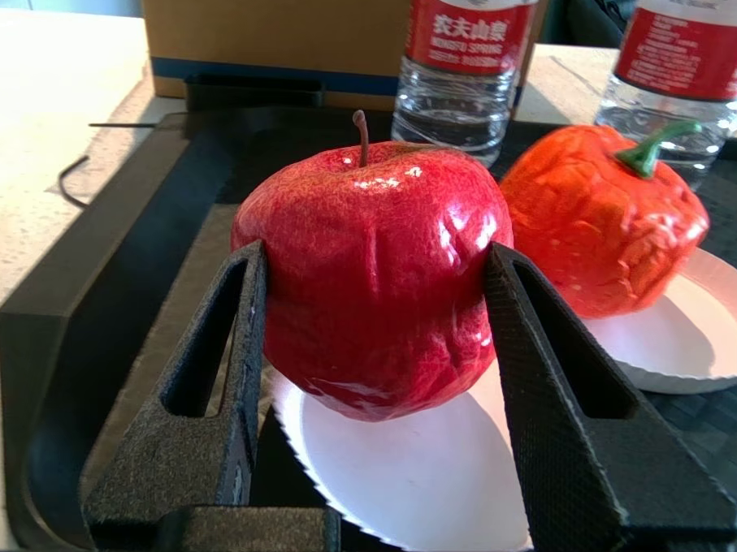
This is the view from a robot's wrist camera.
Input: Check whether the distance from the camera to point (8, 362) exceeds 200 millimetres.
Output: Nope.
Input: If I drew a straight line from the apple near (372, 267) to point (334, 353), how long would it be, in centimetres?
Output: 2.0
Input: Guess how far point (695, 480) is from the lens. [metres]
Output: 0.064
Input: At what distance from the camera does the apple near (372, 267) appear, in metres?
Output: 0.098
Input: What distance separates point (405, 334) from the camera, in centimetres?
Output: 10.2
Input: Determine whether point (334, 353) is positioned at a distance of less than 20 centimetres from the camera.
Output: Yep.
